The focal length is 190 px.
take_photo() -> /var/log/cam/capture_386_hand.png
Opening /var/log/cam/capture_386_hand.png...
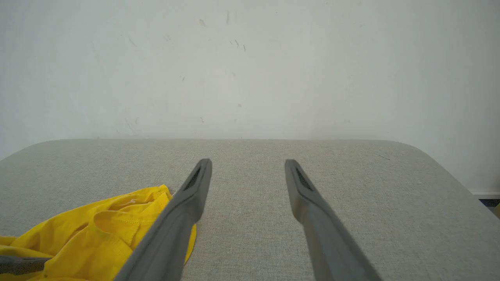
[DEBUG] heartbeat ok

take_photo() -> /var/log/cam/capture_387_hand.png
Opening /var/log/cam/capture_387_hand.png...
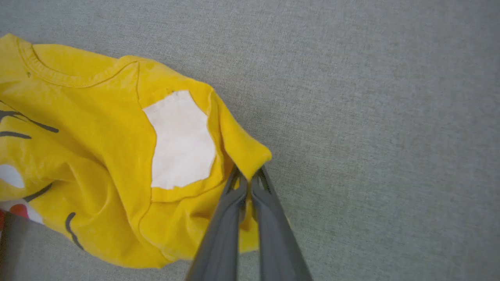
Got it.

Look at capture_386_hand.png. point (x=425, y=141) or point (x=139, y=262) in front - point (x=139, y=262)
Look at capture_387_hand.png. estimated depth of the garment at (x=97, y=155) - 14.1 centimetres
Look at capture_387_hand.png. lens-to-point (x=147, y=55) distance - 18.2 centimetres
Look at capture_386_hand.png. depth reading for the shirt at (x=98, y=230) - 21.0 centimetres
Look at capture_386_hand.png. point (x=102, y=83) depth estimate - 58.6 centimetres
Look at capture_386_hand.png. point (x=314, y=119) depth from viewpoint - 55.8 centimetres
